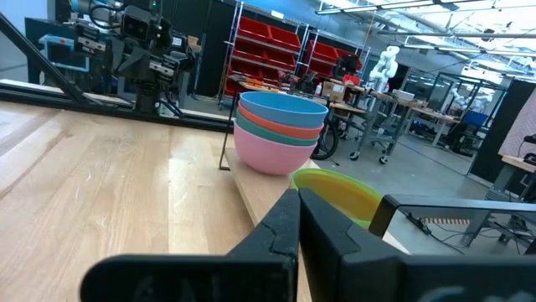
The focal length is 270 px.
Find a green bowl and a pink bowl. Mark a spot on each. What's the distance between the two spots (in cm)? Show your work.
Green bowl: at (246, 124), depth ≈ 41.7 cm
Pink bowl: at (276, 158), depth ≈ 42.1 cm
Offset in the image plane ≈ 7.1 cm
Depth offset = 42.1 - 41.7 = 0.4 cm
Distance = √(offset in the image plane² + depth offset²) = √(7.1² + 0.4²) = 7.1 cm
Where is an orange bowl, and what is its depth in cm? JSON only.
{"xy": [306, 133], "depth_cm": 41.0}
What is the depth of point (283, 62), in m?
4.71
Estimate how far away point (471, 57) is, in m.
5.38
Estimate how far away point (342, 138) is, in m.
4.54
